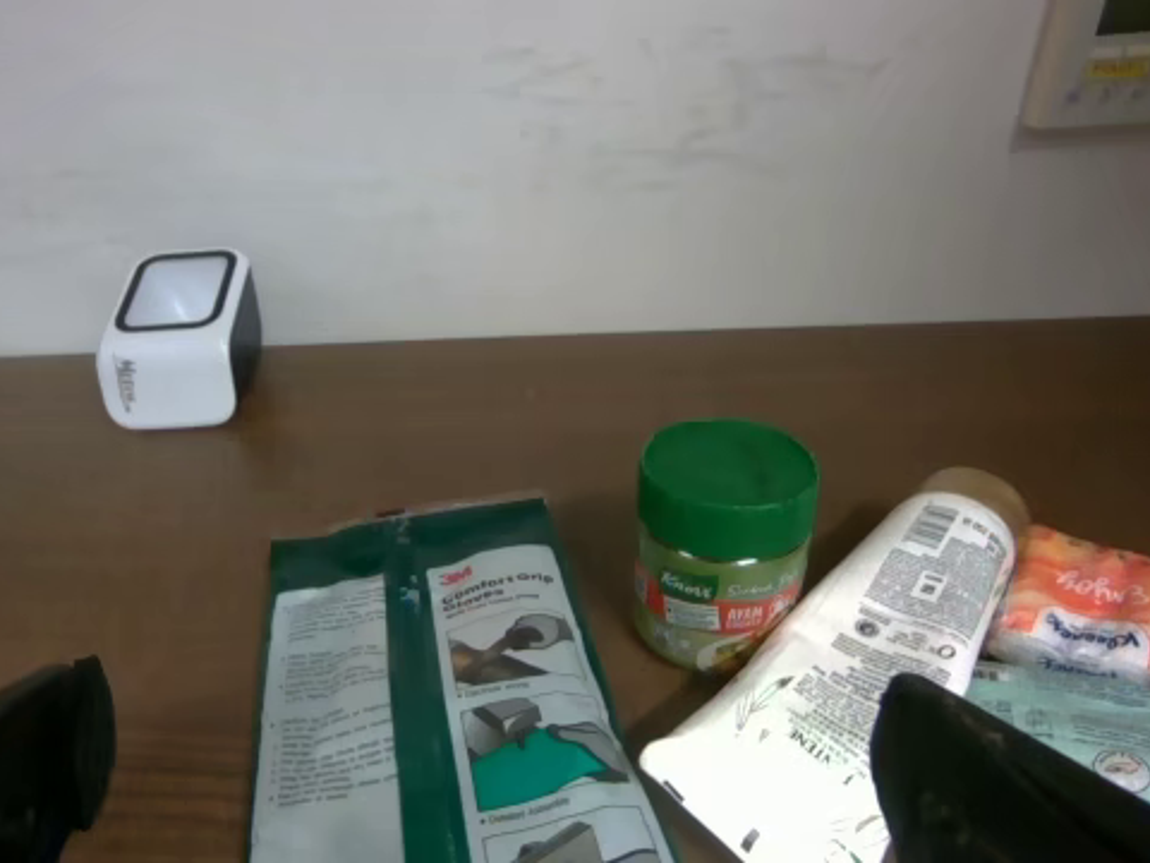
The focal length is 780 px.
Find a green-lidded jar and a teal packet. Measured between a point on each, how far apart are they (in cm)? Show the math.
Green-lidded jar: pixel (729, 471), depth ≈ 28.8 cm
Teal packet: pixel (437, 734), depth ≈ 27.6 cm
Gap in the image plane ≈ 14.2 cm
Depth gap = 28.8 - 27.6 = 1.2 cm
Total distance = sqrt(gap in the image plane^2 + depth gap^2) = sqrt(14.2^2 + 1.2^2) = 14.3 cm
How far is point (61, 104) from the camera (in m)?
0.56
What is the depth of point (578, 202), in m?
0.57
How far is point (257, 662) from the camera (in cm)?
33.5
